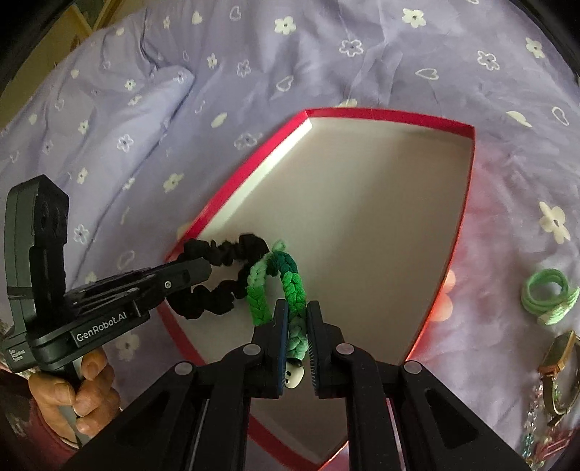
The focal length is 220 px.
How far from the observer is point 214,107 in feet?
1.298

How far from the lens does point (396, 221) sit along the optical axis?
0.152 metres

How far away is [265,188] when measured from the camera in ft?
0.767

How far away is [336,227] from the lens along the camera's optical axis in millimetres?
171

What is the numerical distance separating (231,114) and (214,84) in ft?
0.585

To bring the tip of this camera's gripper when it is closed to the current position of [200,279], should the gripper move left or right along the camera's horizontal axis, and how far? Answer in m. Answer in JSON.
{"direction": "left", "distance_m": 0.070}

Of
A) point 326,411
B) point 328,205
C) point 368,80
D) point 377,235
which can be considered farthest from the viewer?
point 368,80

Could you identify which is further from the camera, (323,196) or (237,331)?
(323,196)

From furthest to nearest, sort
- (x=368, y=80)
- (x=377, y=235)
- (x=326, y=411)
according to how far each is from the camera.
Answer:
(x=368, y=80), (x=377, y=235), (x=326, y=411)

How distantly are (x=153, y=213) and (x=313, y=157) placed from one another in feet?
0.836

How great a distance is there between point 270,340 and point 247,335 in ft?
0.247

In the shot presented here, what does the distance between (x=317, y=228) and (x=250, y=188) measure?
10.4cm

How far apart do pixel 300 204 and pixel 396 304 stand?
0.120 metres

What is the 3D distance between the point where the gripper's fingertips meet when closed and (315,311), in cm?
2.3

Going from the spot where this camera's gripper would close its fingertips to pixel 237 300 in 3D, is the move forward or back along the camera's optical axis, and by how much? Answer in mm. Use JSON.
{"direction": "forward", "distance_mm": 40}

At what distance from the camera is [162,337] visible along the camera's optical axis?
0.177 meters

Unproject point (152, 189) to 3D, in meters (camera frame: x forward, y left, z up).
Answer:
(0.342, 0.262, 0.108)

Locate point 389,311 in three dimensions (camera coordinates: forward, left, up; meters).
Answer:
(0.123, -0.057, -0.038)

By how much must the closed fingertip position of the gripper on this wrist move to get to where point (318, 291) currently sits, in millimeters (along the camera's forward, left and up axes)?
(19, -15, 7)

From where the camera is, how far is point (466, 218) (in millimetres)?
129

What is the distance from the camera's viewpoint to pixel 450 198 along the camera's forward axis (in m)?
0.139

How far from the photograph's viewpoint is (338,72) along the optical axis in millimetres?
275

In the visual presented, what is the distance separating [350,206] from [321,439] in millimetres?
168

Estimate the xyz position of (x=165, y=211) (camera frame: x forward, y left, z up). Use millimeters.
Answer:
(284, 190, 55)

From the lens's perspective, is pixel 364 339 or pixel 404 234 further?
pixel 404 234

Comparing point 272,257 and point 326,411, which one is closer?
point 326,411

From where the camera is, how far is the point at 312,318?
0.337ft
